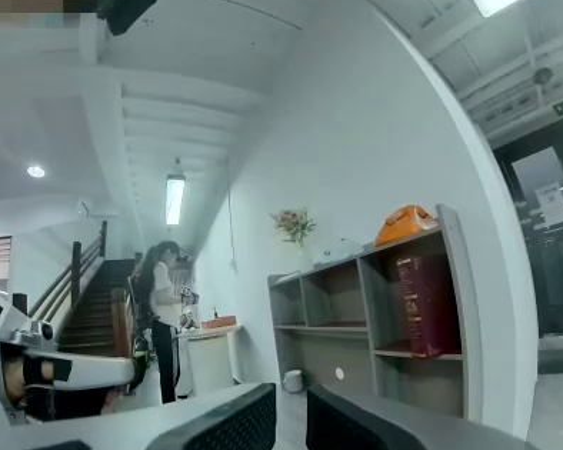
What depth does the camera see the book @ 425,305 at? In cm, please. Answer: Its depth is about 37.6 centimetres.
